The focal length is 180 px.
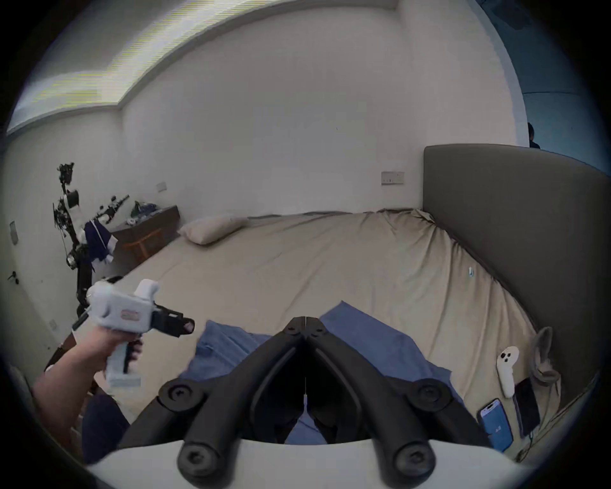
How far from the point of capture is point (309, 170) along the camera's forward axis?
1236mm

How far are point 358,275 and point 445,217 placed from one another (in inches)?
28.30

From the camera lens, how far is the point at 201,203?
4.945 ft

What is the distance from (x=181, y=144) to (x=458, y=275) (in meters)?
2.16

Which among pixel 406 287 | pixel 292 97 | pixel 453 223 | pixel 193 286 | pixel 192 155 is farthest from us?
pixel 192 155

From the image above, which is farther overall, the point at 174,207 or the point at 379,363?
the point at 174,207

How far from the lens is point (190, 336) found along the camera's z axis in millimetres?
429

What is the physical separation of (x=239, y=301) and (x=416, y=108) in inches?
61.31

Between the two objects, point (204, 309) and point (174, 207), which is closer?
point (204, 309)

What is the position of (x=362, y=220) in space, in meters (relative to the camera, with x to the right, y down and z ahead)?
(0.365, -0.156, 1.120)

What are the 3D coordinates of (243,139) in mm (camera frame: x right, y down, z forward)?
(-476, -812, 1192)

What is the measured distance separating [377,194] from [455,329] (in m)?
1.08

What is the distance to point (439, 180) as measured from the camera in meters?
0.86

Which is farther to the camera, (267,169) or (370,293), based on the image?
(267,169)

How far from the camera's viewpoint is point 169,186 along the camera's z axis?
4.839 feet

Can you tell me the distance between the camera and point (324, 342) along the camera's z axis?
79 mm

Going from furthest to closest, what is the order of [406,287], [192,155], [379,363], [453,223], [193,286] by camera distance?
[192,155], [453,223], [193,286], [406,287], [379,363]

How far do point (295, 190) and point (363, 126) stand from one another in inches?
27.00

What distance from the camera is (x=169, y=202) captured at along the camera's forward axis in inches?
61.47

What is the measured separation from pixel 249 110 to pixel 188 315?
4.523 feet

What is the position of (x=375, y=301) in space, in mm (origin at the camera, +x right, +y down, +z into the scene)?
(210, 168, 502)

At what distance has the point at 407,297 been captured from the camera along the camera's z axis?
1.599ft

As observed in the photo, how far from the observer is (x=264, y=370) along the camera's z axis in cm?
6.0
